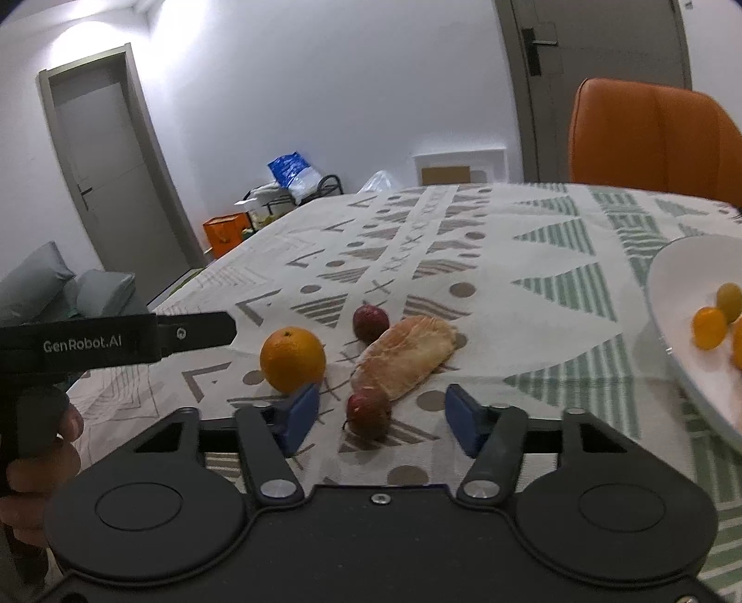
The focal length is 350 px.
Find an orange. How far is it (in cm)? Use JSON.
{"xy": [292, 356], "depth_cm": 19.2}
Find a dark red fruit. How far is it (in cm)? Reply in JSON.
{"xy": [369, 319], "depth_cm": 22.4}
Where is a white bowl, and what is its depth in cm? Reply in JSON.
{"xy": [671, 285], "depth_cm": 16.0}
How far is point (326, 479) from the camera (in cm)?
15.2
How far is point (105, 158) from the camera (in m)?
1.717
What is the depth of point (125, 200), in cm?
195.7
